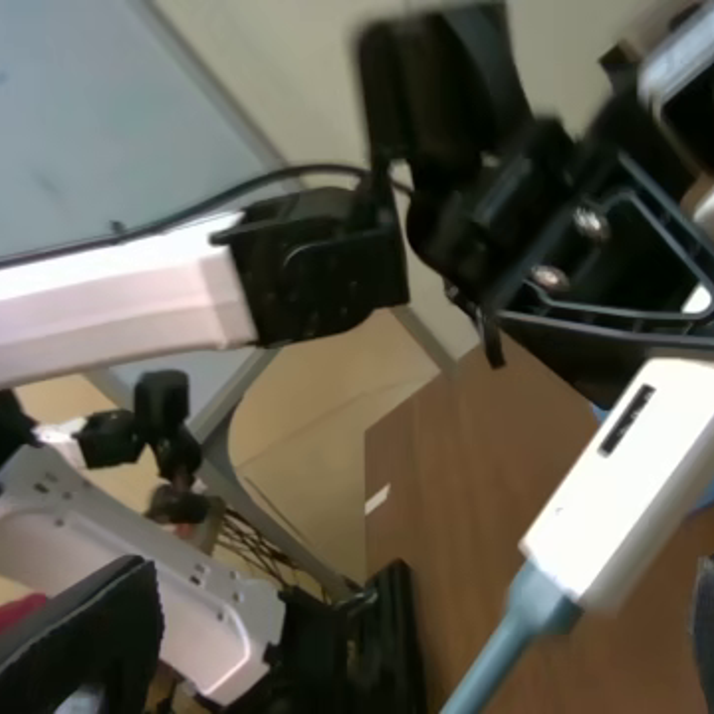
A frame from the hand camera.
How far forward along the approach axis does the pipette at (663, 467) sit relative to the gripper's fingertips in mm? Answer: The pipette at (663, 467): 70 mm.
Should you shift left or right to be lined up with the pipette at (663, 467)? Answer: Right, judging by the image.
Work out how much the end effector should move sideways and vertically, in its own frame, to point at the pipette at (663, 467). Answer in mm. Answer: Go 64 mm to the right and 35 mm down.
